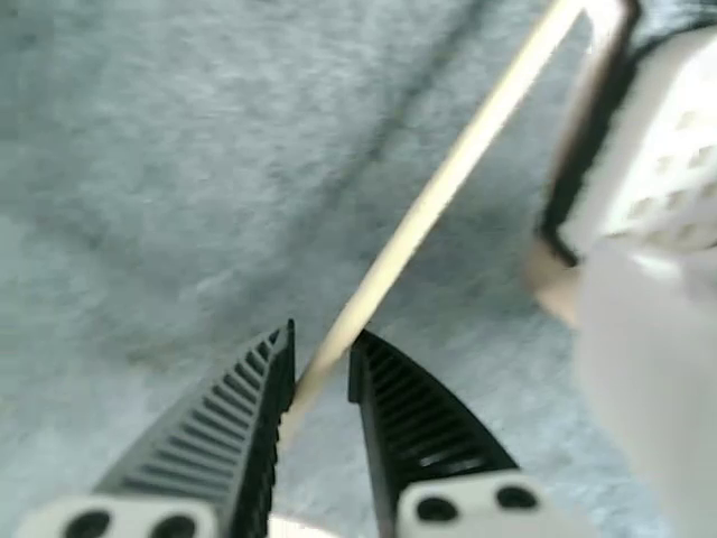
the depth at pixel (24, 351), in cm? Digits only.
14.5
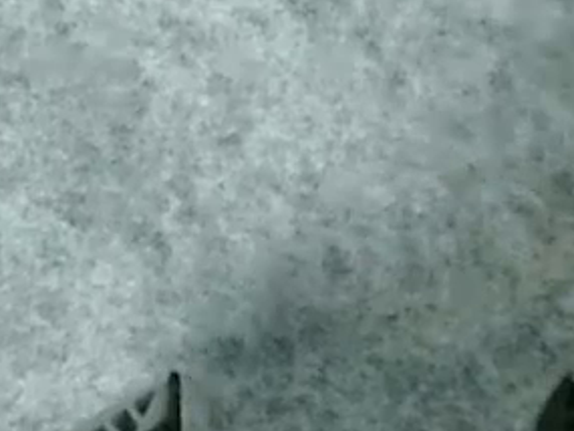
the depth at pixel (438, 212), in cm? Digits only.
14.0
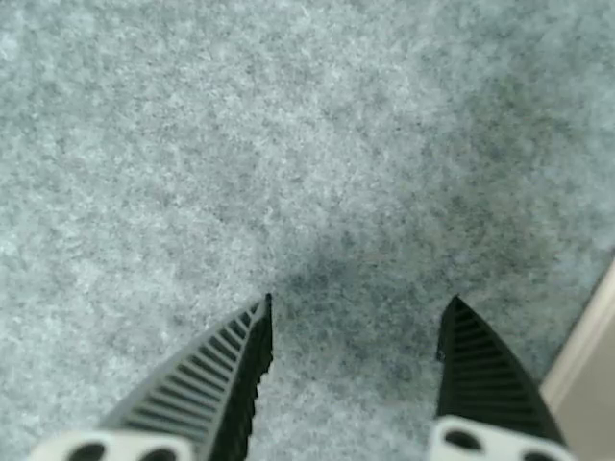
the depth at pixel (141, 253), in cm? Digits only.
14.3
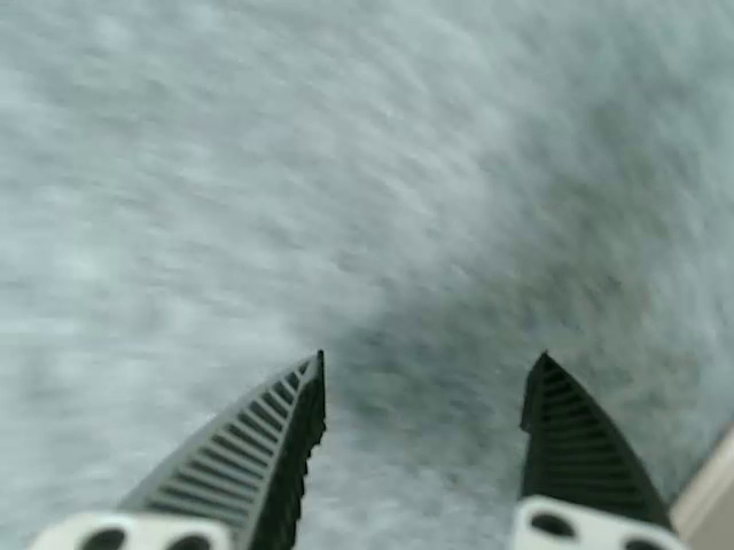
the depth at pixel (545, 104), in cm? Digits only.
11.3
